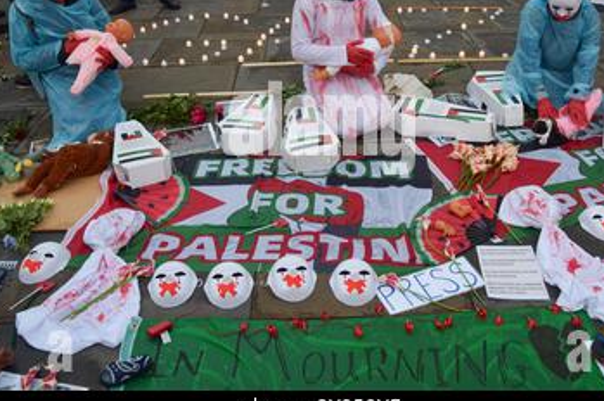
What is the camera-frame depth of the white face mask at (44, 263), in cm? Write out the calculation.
Opposite edges: (19, 280), (65, 246)
Real size across the line of sight ≈ 28.5 cm
Size in the image = √((65 − 19)² + (280 − 246)²) = 57 px
Focal length ≈ 620 px
Distance from the camera = focal length × real size / size in the image = 620 × 28.5 / 57 = 310.0 cm
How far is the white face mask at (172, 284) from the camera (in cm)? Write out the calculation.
Opposite edges: (147, 285), (197, 285)
Real size across the line of sight ≈ 23.4 cm
Size in the image = 197 − 147 = 50 px
Distance from the camera = focal length × real size / size in the image = 620 × 23.4 / 50 = 290.2 cm
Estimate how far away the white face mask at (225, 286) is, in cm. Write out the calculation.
Opposite edges: (203, 285), (254, 285)
Real size across the line of sight ≈ 23.6 cm
Size in the image = 254 − 203 = 51 px
Distance from the camera = focal length × real size / size in the image = 620 × 23.6 / 51 = 286.9 cm
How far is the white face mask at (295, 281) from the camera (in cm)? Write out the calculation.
Opposite edges: (266, 278), (317, 278)
Real size across the line of sight ≈ 23.5 cm
Size in the image = 317 − 266 = 51 px
Distance from the camera = focal length × real size / size in the image = 620 × 23.5 / 51 = 285.7 cm
